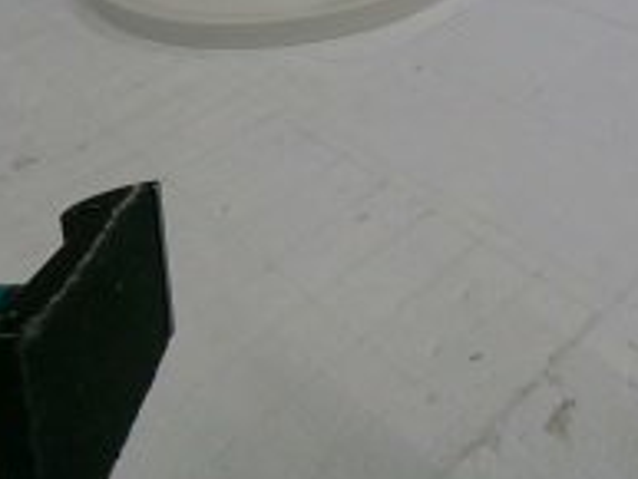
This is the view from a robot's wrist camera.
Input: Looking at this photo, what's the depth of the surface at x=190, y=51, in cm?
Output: Its depth is about 30.4 cm.
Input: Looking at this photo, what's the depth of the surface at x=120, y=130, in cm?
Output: Its depth is about 26.7 cm.
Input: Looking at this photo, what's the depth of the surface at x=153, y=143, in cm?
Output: Its depth is about 25.9 cm.
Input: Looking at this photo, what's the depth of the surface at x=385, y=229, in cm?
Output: Its depth is about 21.4 cm.
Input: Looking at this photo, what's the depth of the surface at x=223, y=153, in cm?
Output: Its depth is about 25.0 cm.
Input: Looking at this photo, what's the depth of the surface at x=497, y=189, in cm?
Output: Its depth is about 21.9 cm.
